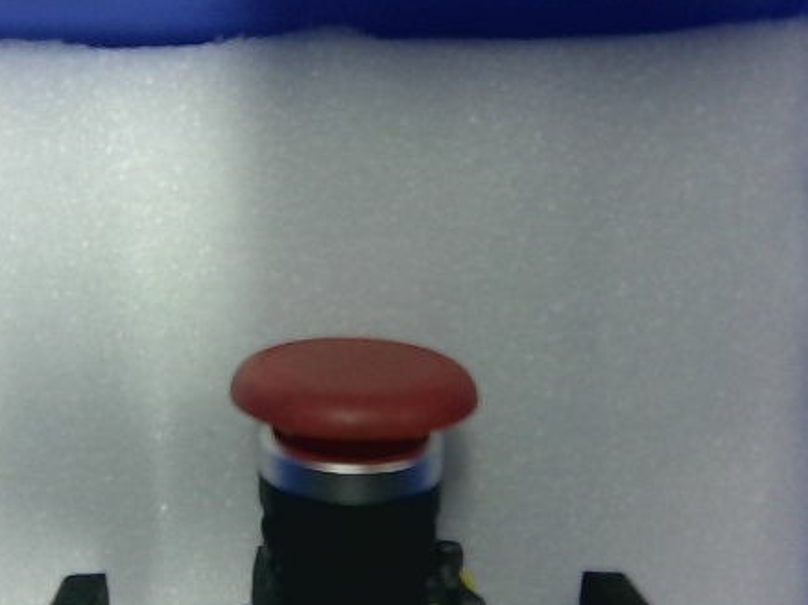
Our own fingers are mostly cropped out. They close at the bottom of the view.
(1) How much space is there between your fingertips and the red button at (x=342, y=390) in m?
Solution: It measures 0.05 m.
